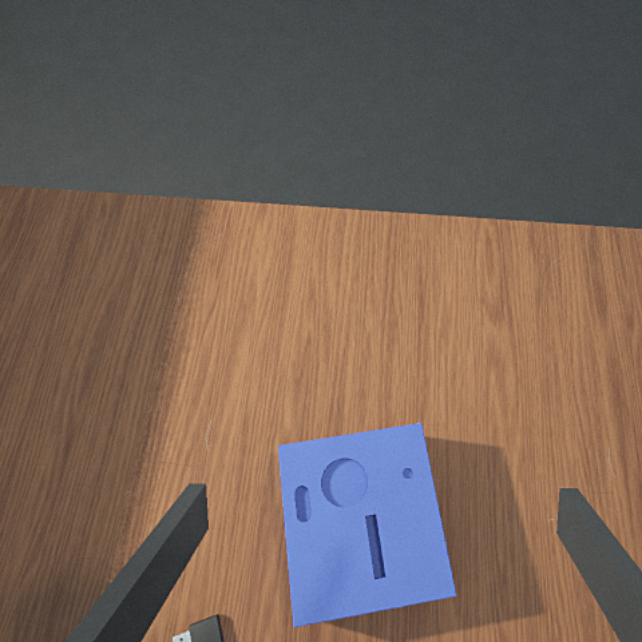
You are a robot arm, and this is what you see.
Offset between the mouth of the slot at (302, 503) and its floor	0.5 cm
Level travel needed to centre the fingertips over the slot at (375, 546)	1.4 cm
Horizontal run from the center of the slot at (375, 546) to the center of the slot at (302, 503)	5.4 cm
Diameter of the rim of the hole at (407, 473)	0.7 cm
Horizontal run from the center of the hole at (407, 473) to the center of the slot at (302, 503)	7.3 cm
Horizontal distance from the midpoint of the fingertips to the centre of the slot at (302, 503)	4.4 cm
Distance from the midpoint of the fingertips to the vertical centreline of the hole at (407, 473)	4.4 cm
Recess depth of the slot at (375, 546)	1.0 cm
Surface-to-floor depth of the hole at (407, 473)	0.4 cm
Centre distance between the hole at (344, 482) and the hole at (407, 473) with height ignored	4.3 cm
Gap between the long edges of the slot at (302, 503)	1.0 cm
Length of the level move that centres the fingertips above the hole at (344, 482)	3.1 cm
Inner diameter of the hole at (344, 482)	3.2 cm
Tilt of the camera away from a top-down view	24 degrees
